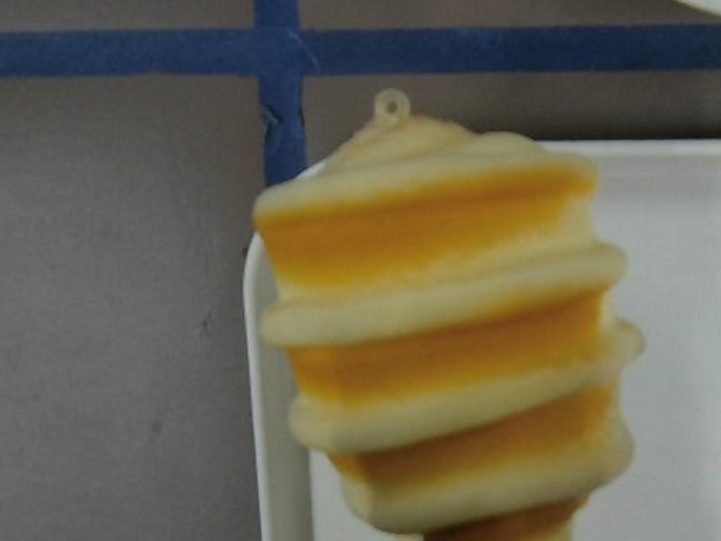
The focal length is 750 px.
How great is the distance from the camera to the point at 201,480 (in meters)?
0.199

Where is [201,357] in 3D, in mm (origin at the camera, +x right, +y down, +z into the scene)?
(-40, 22, 191)

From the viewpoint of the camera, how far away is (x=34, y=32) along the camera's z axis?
17.6 cm

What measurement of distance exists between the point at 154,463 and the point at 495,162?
13.2cm

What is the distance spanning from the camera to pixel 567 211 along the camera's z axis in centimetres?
11.5

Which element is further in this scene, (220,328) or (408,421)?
(220,328)

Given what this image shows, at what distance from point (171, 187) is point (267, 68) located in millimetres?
36

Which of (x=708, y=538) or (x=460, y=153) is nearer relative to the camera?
(x=460, y=153)

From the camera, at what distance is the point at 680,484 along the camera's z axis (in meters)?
0.189

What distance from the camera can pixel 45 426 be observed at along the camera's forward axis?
0.651 feet

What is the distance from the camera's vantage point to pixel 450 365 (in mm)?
111

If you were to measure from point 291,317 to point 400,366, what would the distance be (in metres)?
0.019

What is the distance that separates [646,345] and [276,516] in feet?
0.335

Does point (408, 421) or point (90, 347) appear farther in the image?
point (90, 347)

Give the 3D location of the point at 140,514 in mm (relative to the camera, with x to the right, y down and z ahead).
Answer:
(-58, 65, 203)

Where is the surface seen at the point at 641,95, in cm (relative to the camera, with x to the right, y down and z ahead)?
(6.5, -4.1, 16.9)

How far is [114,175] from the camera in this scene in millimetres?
182

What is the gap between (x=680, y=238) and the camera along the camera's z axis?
0.174 metres

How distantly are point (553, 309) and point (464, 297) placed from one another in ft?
0.047

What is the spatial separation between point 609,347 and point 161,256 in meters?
0.113

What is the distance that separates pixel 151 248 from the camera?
7.31 inches
